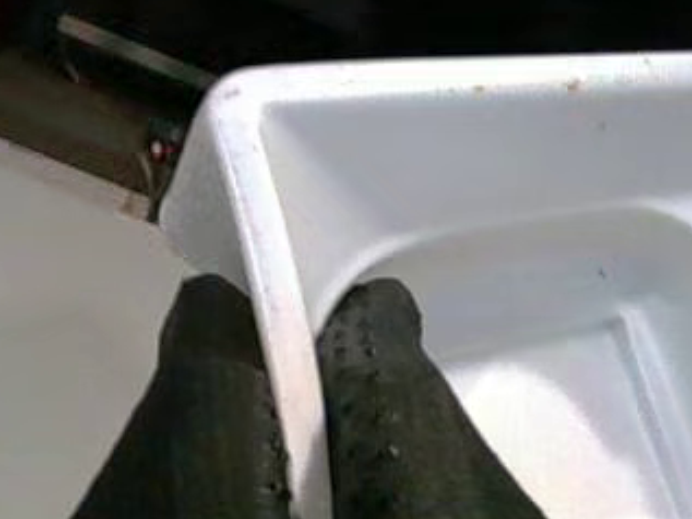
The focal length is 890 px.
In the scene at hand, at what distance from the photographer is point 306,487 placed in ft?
0.234

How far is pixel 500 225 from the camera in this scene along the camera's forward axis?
11.6 cm

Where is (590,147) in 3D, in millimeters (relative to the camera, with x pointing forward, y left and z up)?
(112, -29, 14)

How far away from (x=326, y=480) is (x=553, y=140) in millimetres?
55

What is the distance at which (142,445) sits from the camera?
0.211 ft

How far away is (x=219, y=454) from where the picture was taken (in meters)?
0.063

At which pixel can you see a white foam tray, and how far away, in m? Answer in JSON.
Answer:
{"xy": [610, 282], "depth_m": 0.132}

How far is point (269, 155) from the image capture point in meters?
0.087

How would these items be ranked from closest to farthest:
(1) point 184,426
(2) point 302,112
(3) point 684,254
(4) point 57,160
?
(1) point 184,426 → (2) point 302,112 → (3) point 684,254 → (4) point 57,160

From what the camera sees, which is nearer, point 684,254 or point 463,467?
point 463,467

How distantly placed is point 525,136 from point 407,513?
5.7cm

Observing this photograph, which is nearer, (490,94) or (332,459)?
(332,459)

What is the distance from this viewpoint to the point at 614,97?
0.107 m

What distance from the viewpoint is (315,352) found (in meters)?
0.080

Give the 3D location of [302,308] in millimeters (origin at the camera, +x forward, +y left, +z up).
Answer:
(79, 4, -4)

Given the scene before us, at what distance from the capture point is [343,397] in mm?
73

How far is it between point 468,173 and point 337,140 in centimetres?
2.0

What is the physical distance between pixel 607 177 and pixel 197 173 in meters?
0.056
